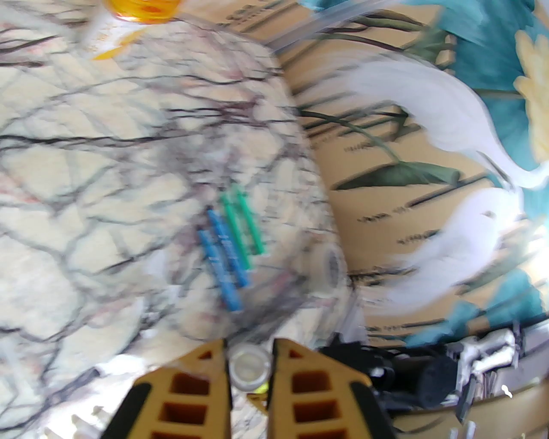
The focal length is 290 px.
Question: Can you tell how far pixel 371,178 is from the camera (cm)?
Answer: Its depth is about 68.9 centimeters.

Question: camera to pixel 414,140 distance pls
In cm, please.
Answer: Around 60.3 centimeters.

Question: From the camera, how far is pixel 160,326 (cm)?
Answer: 27.0 centimeters.

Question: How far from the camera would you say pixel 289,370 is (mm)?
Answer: I'd say 68 millimeters.

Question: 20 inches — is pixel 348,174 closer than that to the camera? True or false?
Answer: False.

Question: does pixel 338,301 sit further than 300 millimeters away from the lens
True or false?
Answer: True.

